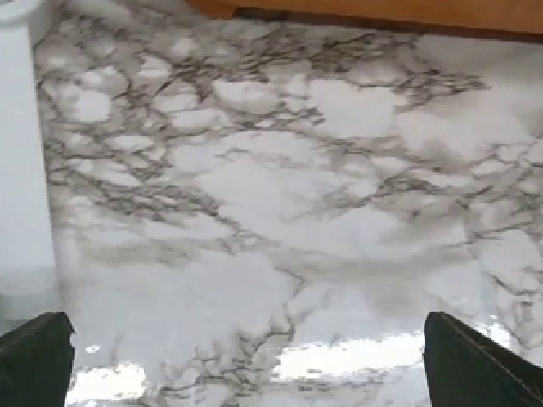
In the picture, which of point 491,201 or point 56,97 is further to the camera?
point 491,201

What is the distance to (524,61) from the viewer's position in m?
0.45

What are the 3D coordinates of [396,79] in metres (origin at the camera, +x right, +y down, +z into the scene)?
(0.081, -0.080, 0.420)

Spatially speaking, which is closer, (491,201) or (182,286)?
(182,286)

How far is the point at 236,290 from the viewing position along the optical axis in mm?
343

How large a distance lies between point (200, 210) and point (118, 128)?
0.07 meters

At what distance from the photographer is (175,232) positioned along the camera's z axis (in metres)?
0.35

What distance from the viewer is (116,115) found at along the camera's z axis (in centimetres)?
36.7

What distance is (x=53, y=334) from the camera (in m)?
0.14

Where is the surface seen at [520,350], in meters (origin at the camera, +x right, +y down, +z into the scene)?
(0.145, 0.086, 0.366)

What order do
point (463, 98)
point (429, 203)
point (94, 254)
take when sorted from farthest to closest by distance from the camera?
point (463, 98)
point (429, 203)
point (94, 254)

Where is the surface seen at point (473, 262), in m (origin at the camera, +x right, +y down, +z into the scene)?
(0.121, 0.036, 0.381)

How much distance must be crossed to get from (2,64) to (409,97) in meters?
0.24

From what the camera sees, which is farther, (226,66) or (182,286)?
(226,66)

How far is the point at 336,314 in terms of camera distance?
35.0 centimetres

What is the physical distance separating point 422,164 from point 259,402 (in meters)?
0.18

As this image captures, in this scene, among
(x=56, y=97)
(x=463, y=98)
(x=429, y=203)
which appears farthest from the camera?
(x=463, y=98)

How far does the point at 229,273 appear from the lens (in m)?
0.35

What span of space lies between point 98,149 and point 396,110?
18.5 centimetres

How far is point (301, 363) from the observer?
0.34 metres

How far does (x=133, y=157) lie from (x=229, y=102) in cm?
6.8

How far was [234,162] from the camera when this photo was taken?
0.37 meters

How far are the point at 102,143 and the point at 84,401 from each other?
14.1cm
